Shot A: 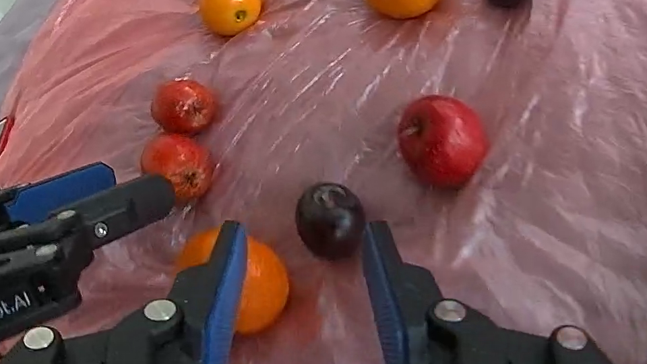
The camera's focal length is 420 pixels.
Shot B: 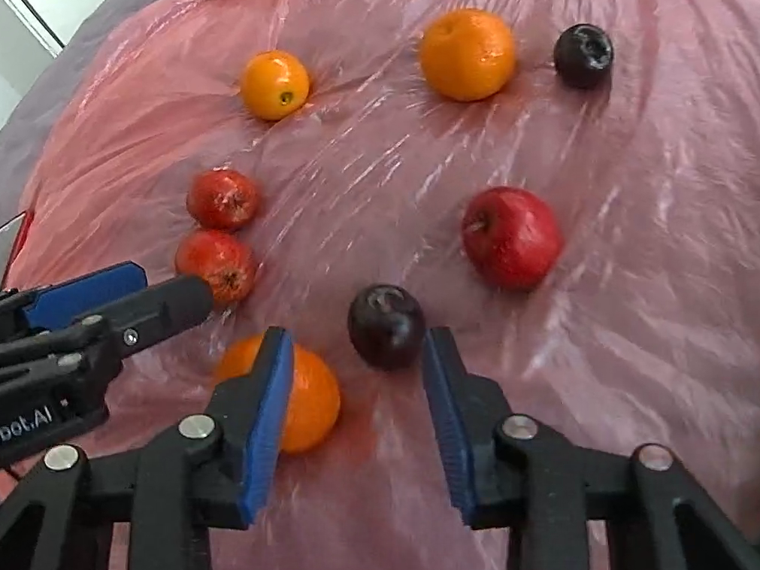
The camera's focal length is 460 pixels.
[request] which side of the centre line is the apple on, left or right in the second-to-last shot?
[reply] left
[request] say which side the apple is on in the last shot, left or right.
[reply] left
